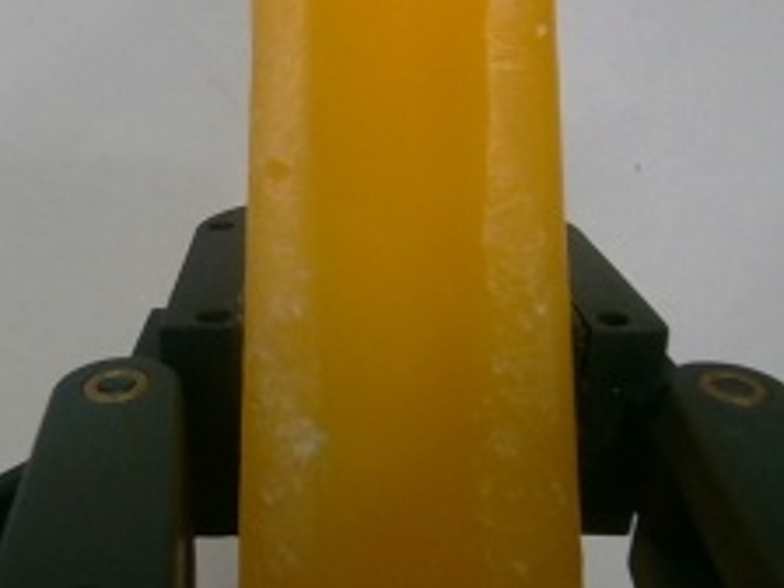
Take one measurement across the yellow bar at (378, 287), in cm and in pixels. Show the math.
Physical span ≈ 3.2 cm
Endpoints: (246, 287), (565, 287)
Span in the image = 565 - 246 = 319 px
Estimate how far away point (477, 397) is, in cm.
7.2
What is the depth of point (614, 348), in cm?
8.0
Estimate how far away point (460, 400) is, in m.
0.072
